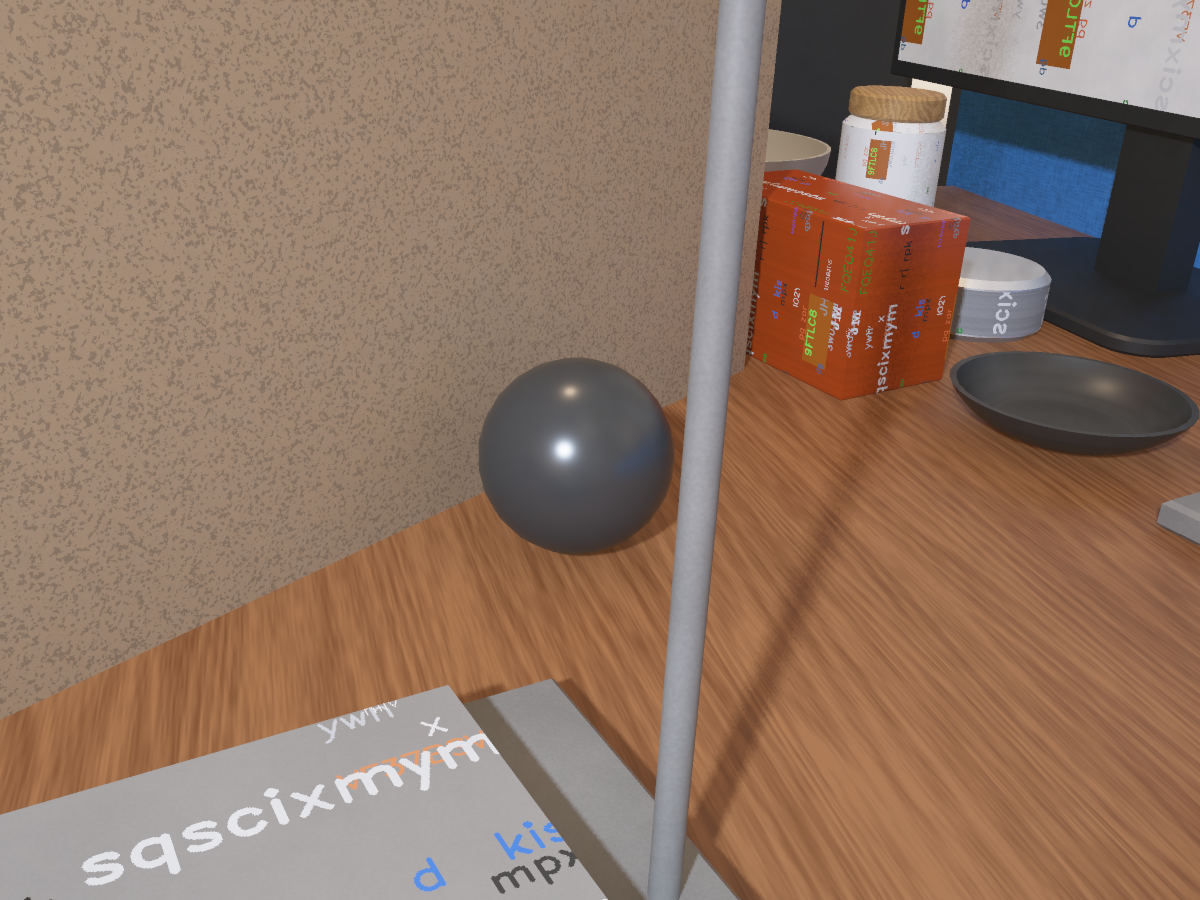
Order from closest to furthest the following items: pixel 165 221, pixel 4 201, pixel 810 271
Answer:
pixel 4 201 < pixel 165 221 < pixel 810 271

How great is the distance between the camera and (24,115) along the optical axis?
26.0cm

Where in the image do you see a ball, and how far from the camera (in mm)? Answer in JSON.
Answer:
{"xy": [576, 455], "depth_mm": 354}

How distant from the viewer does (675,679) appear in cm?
21.3

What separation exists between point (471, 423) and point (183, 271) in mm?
135

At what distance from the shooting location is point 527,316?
0.42m

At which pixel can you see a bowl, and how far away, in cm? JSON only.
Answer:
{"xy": [1072, 402], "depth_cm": 53.7}

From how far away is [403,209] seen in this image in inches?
14.18

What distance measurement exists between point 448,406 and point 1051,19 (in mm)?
566

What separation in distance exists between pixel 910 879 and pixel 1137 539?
0.706 feet

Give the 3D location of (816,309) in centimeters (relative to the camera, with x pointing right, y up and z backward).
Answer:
(10.3, 6.7, -54.0)

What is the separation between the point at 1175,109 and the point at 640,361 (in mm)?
396

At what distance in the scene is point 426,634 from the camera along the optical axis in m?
0.34

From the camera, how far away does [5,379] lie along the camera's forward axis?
0.900ft

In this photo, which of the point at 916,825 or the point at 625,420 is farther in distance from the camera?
the point at 625,420

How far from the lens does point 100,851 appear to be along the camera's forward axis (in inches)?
8.86

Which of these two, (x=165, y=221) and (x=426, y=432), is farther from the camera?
(x=426, y=432)

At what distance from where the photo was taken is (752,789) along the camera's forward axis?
0.942 ft

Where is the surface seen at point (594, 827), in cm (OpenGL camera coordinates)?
(-0.1, -8.5, -25.6)
